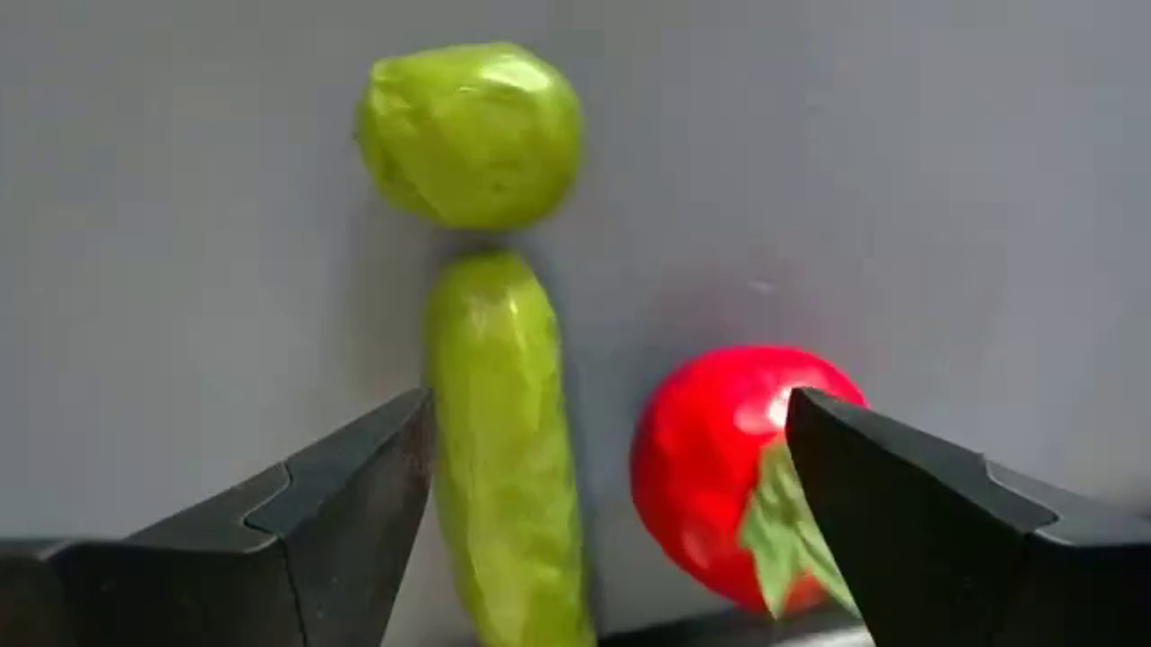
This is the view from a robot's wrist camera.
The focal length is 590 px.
Give me the depth of the cucumber @ (508, 448). In cm, please. Format: JSON
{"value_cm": 15.1}
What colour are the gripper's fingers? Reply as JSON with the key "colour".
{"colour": "black"}
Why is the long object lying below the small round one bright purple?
The long object isn't purple; it's yellowish green.
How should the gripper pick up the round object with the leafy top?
Gently, around its rounded sides.
Could you tell me the width of the lime @ (472, 133)? In cm, please. Format: JSON
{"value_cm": 4.9}
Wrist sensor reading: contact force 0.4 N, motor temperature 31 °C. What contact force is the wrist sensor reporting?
The wrist sensor reports a contact force of 0.4 N.
